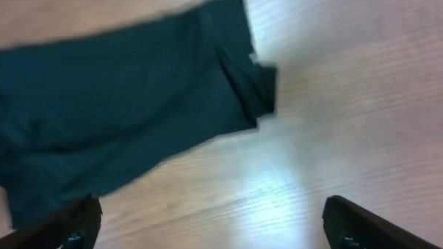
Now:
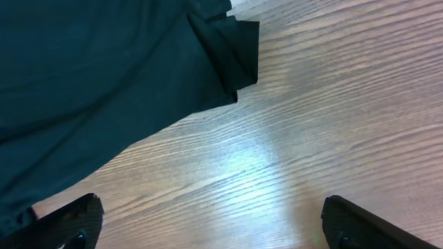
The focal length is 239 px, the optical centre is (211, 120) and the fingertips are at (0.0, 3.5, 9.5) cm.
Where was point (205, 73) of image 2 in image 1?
[230, 104]
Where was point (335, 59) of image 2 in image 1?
[343, 96]
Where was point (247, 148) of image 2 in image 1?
[266, 172]
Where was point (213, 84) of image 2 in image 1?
[236, 112]
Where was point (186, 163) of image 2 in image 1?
[213, 180]
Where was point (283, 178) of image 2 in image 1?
[299, 201]
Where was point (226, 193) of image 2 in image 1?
[246, 212]
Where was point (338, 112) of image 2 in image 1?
[349, 143]
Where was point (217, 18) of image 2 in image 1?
[244, 64]
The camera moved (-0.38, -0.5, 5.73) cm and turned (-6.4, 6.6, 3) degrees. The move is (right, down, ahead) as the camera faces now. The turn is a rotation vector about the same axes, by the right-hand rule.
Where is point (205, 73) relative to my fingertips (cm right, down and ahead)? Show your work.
Same point in image 1: (230, 104)
Lens distortion: small
With the camera's turn undone = (230, 104) rotated by (6.4, -6.6, -3) degrees = (201, 77)
Parallax in x = 201 − 205 = -4 px, too small to triangulate
Estimated depth ≈ 27.8 cm
Right of the camera = (x − centre x) × depth / focal length = (205 − 211) × 27.8 / 239 = -0.7 cm
Down from the camera = (y − centre y) × depth / focal length = (73 − 120) × 27.8 / 239 = -5.5 cm
Offset = (right, down, depth) − fingertips = (-0.7, -5.5, 27.8) − (0.0, 3.5, 9.5) = (-0.7, -9.0, 18.3) cm
Would the fingertips close on that exact spot? no
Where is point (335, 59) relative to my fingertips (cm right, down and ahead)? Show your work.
Same point in image 1: (343, 96)
Lens distortion: small
With the camera's turn undone = (343, 96) rotated by (6.4, -6.6, -3) degrees = (309, 65)
Parallax in x = 309 − 335 = -26 px
Pixels from centre = 309 − 211 = 98 px
Depth = (focal length × move right − pixels from centre × move ahead) / parallax = (239 × (-0.38) − 98 × 5.73) / (-26) = (-90.82 − 561.54) / (-26) = -652.36 / (-26) = 25.1 cm
Right of the camera = (x − centre x) × depth / focal length = (335 − 211) × 25.1 / 239 = 13.0 cm
Down from the camera = (y − centre y) × depth / focal length = (59 − 120) × 25.1 / 239 = -6.4 cm
Offset = (right, down, depth) − fingertips = (13.0, -6.4, 25.1) − (0.0, 3.5, 9.5) = (13.0, -9.9, 15.6) cm
Would the fingertips close on that exact spot? no
